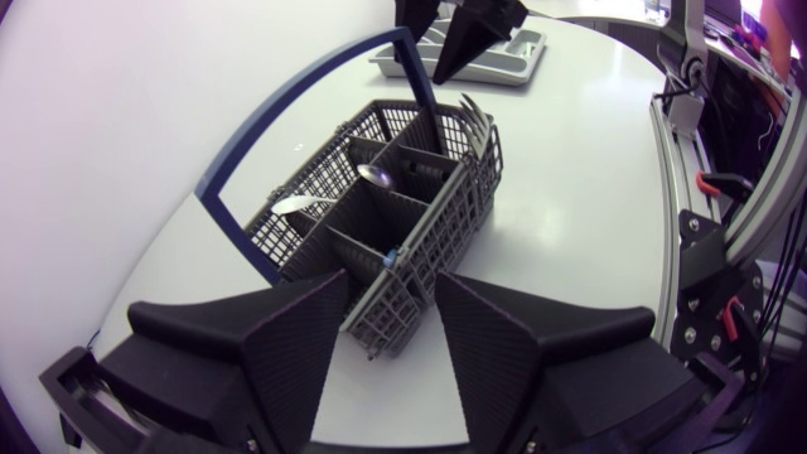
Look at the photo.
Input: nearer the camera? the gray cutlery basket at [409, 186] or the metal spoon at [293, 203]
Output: It's the metal spoon.
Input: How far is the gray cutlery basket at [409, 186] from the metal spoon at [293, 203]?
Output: Around 4.6 in, point to point.
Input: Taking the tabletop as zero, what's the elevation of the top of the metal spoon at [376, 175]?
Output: Its top is 4.7 in up.
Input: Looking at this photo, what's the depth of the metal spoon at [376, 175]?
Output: 9.4 in.
